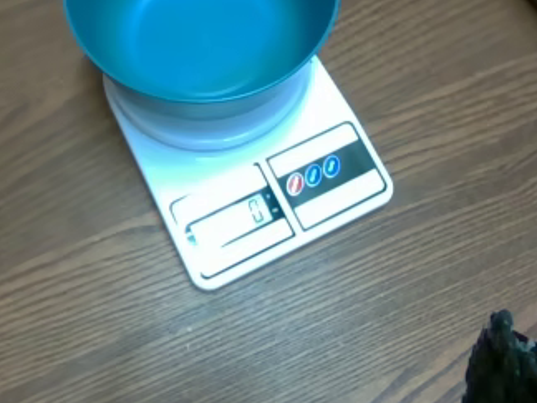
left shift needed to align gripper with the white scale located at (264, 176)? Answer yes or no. no
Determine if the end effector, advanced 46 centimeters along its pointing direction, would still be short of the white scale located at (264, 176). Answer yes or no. no
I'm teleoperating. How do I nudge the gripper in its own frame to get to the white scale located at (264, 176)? right 2.7 centimeters; down 9.9 centimeters; forward 25.3 centimeters
